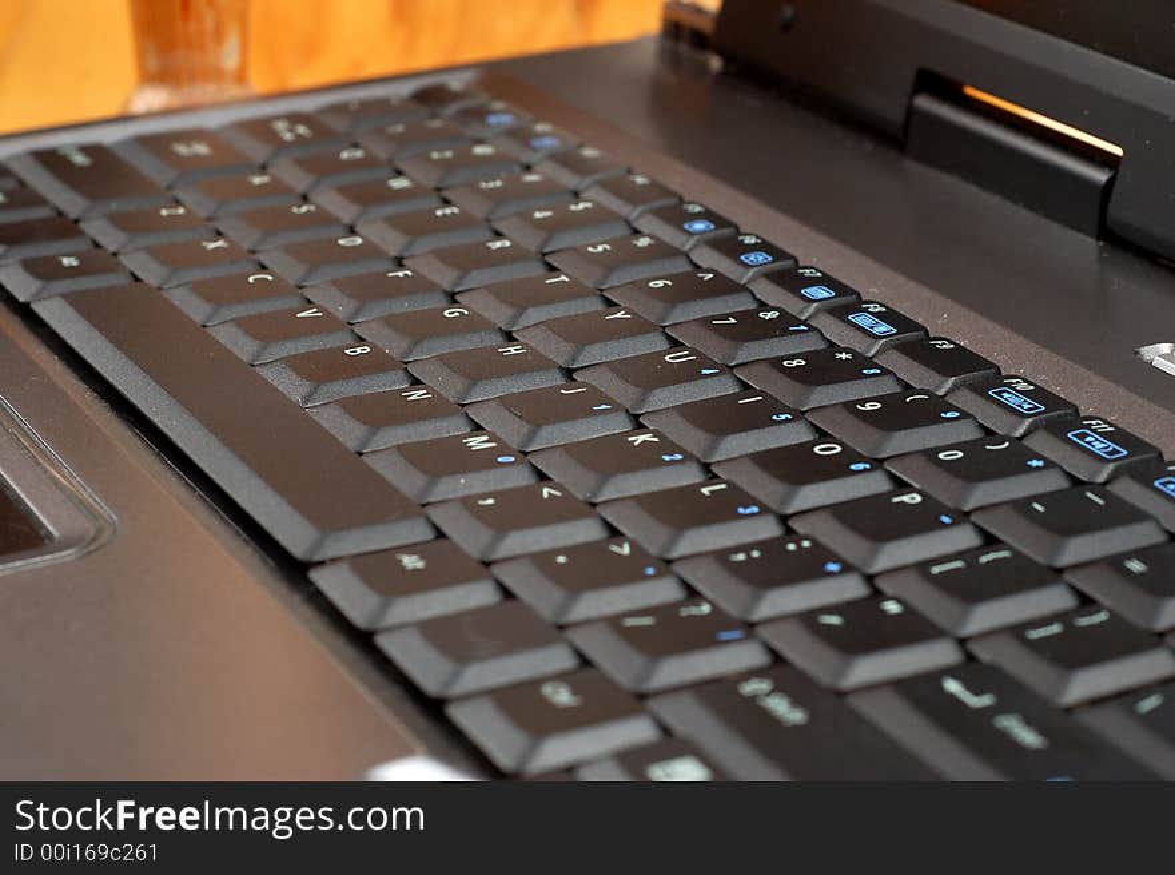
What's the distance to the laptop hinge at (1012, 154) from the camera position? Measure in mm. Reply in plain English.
It's about 425 millimetres away.
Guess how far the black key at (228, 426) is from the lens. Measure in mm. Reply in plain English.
I'd estimate 350 millimetres.
